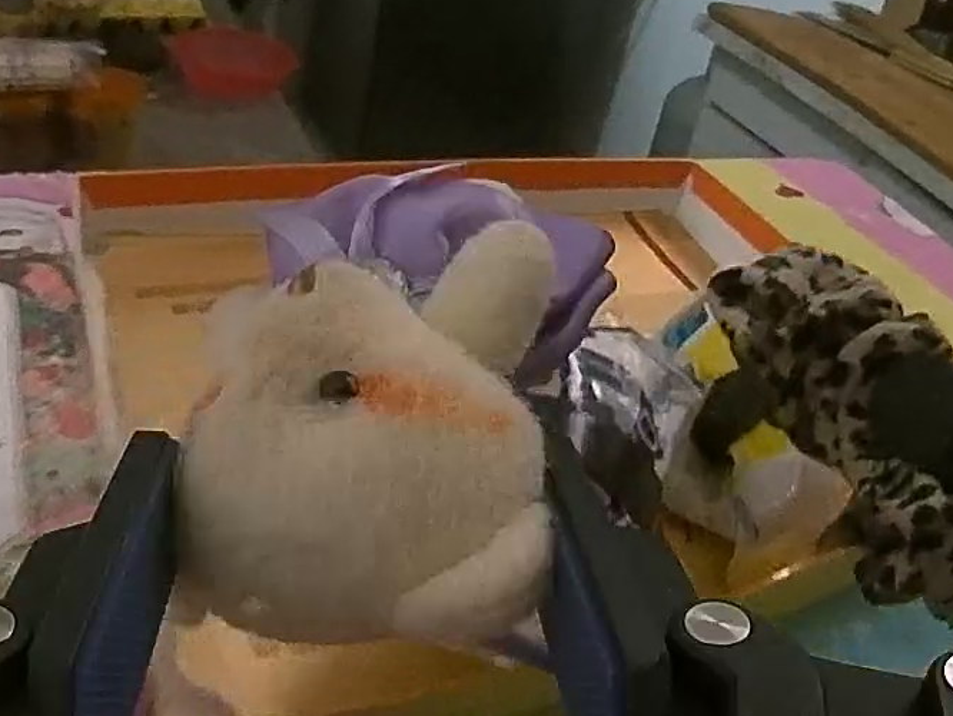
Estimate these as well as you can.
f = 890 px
the beige plush toy is the destination; in depth from the camera, the purple garment located at (402, 224) goes closer
the on-screen vertical direction for getting the beige plush toy to the purple garment located at (402, 224) is up
